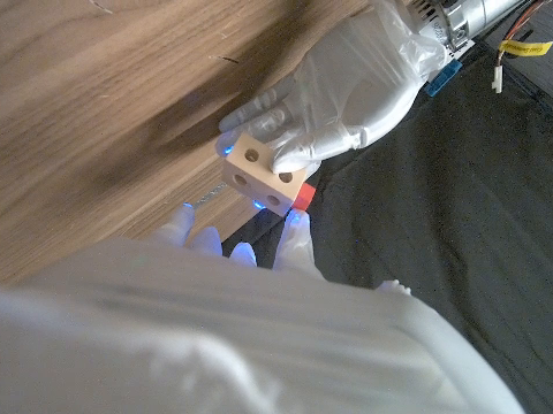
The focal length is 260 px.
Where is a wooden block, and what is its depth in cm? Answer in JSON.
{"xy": [271, 188], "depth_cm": 22.0}
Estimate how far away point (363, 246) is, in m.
0.675
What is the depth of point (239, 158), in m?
0.220
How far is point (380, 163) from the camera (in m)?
0.763
